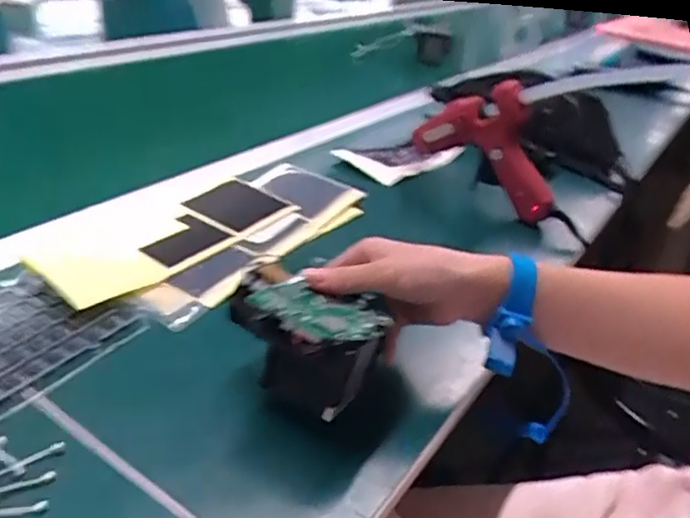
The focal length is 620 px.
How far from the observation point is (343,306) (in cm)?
37.6

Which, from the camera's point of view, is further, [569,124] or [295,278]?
[569,124]

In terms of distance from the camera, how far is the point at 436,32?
1633 mm

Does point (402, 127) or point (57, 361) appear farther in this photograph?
point (402, 127)

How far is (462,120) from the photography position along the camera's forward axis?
0.705 m

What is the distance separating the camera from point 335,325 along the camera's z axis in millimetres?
347

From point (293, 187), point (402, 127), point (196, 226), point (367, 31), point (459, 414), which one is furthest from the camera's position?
point (367, 31)

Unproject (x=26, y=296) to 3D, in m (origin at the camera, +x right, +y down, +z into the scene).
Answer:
(-0.231, 0.027, 0.446)

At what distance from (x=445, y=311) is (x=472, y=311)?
0.018m

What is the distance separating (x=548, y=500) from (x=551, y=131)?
478mm

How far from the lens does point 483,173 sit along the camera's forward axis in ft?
2.410

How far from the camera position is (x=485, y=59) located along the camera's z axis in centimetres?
215.1

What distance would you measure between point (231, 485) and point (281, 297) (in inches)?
5.42

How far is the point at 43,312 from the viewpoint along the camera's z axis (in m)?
0.435

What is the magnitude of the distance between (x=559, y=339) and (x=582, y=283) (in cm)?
4.0

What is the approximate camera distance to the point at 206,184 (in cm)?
74.7

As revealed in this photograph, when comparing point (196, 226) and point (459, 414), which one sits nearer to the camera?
point (459, 414)

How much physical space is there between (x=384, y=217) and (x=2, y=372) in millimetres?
400

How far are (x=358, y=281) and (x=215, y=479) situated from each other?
156 millimetres

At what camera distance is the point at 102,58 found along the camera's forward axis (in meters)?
1.303

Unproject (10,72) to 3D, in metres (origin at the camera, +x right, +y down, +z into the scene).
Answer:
(-0.646, -0.359, 1.188)

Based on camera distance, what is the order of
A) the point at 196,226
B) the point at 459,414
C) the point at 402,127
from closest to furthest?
1. the point at 459,414
2. the point at 196,226
3. the point at 402,127

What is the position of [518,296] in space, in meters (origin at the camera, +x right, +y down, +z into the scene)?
(0.110, 0.024, 0.392)
